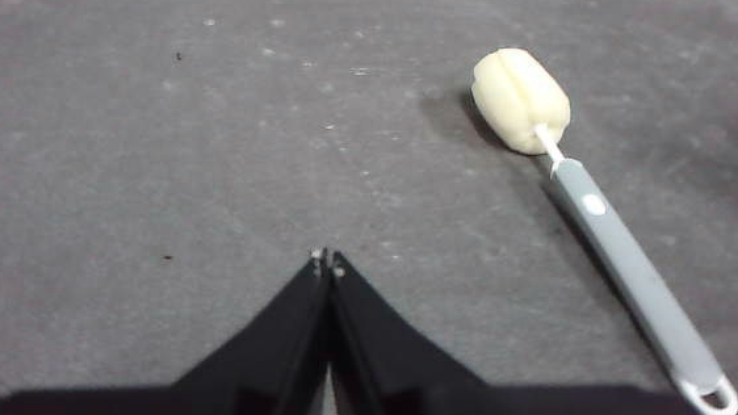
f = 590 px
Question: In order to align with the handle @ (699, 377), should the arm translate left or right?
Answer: right

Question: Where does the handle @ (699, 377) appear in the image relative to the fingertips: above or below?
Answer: below

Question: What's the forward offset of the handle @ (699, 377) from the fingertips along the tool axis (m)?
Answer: 0.101 m

